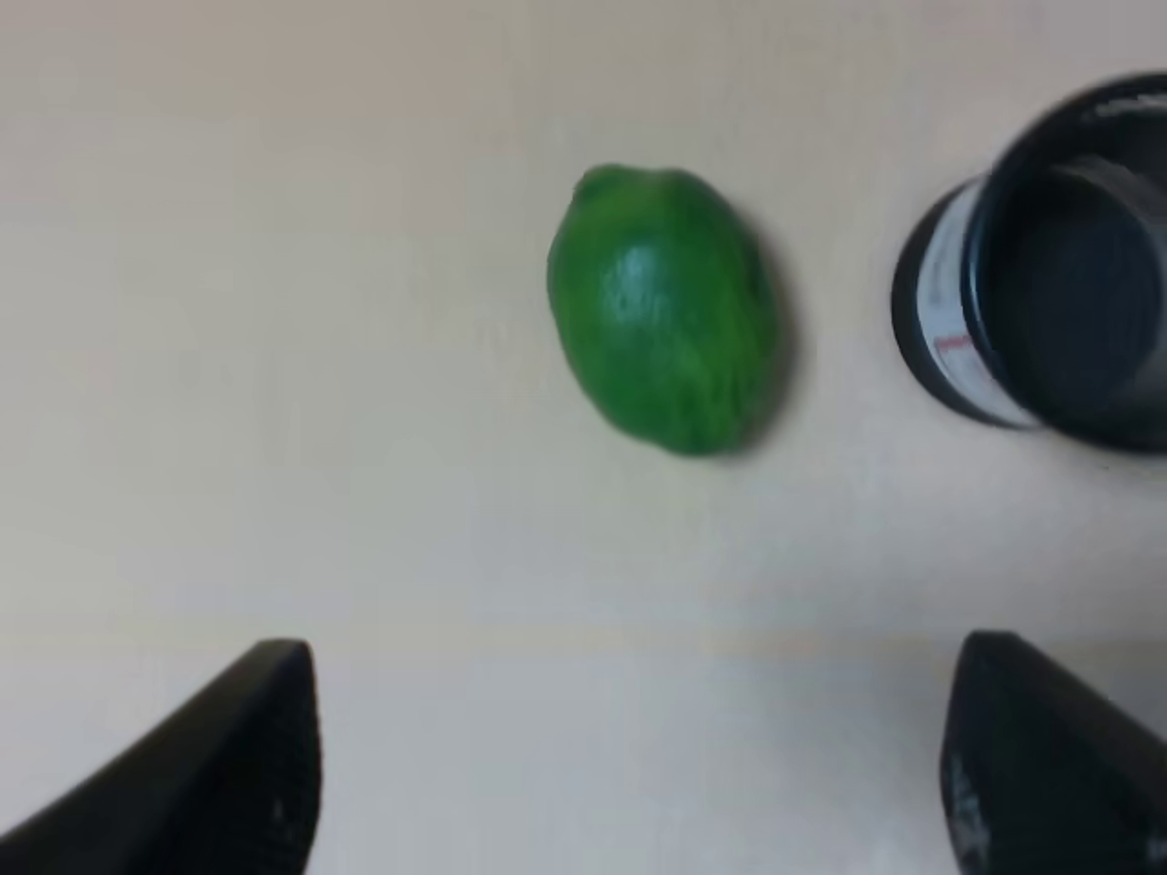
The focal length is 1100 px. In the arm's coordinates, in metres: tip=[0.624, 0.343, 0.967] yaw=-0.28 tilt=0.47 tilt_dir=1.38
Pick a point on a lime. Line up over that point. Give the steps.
Lime: at (666, 307)
Going straight down, the gripper lands at: (637, 588)
Error right in the image ≈ 0.008 m
Error up in the image ≈ 0.073 m
Image right, in the arm's axes = (cos(yaw), sin(yaw)) = (cos(-0.28), sin(-0.28)) = (0.961, -0.276)
Image up, in the arm's axes = (-sin(yaw), cos(yaw)) = (0.276, 0.961)
Move = error right * image right + error up * image up = 0.008 * (0.961, -0.276) + 0.073 * (0.276, 0.961) = (0.028, 0.068) m
Target = tip + move = (0.624, 0.343) + (0.028, 0.068) = (0.652, 0.411) m
Length of the move = sqrt(0.028^2 + 0.068^2) = 0.074 m
Lined up already (within 0.02 m)? 0.074 >= 0.02, so no
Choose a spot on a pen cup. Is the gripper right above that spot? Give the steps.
Pen cup: at (1058, 274)
Going straight down, the gripper lands at: (637, 588)
Error right in the image ≈ 0.093 m
Error up in the image ≈ 0.074 m
Image right, in the arm's axes = (cos(yaw), sin(yaw)) = (cos(-0.28), sin(-0.28)) = (0.961, -0.276)
Image up, in the arm's axes = (-sin(yaw), cos(yaw)) = (0.276, 0.961)
Move = error right * image right + error up * image up = 0.093 * (0.961, -0.276) + 0.074 * (0.276, 0.961) = (0.110, 0.045) m
Target = tip + move = (0.624, 0.343) + (0.110, 0.045) = (0.734, 0.388) m
Length of the move = sqrt(0.110^2 + 0.045^2) = 0.119 m
Lined up (within 0.02 m)? 0.119 >= 0.02, so no
